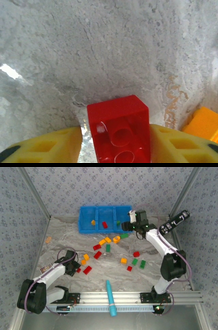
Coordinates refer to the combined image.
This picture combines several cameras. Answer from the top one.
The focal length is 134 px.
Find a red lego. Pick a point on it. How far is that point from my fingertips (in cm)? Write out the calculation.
Where the fingertips would meet: at (112, 131), depth ~ 9.3 cm
Red lego: at (117, 119), depth ~ 7.3 cm
Ahead = object depth - fingertip depth = 7.3 - 9.3 = -2.0 cm
Right of the fingertips ~ 0.3 cm
Down from the fingertips ~ -1.4 cm
Straight-line distance = sqrt(ahead**2 + right**2 + down**2) = sqrt((-2.0)**2 + 0.3**2 + (-1.4)**2) = 2.5 cm
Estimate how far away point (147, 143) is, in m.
0.081
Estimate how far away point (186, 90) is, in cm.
10.2
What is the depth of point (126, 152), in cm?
7.8
